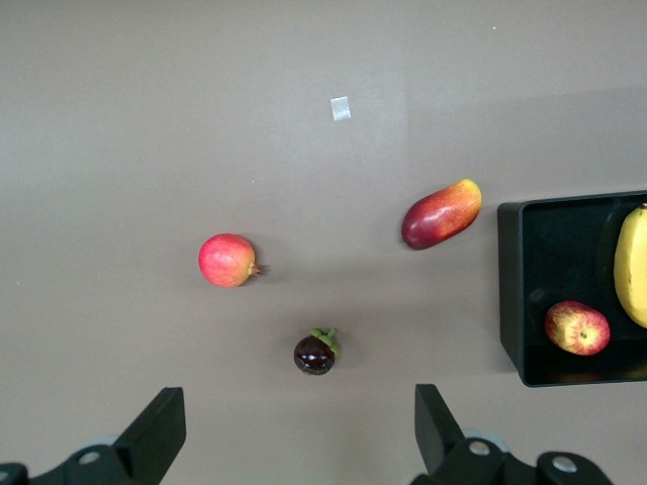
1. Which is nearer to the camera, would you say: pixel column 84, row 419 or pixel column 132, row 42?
Pixel column 132, row 42.
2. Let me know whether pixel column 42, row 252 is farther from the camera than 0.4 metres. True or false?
True.
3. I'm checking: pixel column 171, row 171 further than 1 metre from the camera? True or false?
False.
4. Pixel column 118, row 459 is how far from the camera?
Approx. 0.104 metres.
